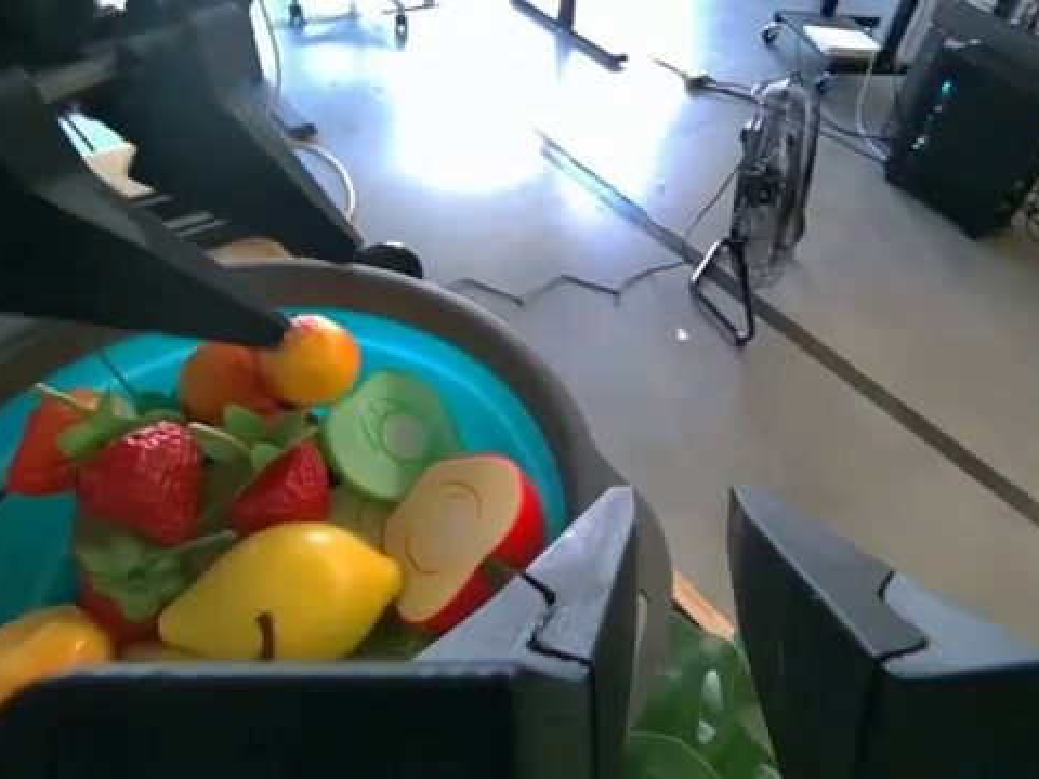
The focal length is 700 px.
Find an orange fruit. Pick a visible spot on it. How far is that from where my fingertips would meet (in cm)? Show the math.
Where the fingertips would meet: at (694, 510), depth ≈ 10.9 cm
Orange fruit: at (312, 366), depth ≈ 22.6 cm
Forward = object depth − fingertip depth = 22.6 − 10.9 = 11.7 cm
Right of the fingertips ≈ -11.2 cm
Down from the fingertips ≈ -2.6 cm
Straight-line distance = √(forward² + right² + down²) = √(11.7² + (-11.2)² + (-2.6)²) = 16.4 cm
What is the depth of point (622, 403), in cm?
170.7
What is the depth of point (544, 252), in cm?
206.1
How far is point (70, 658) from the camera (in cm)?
17.5
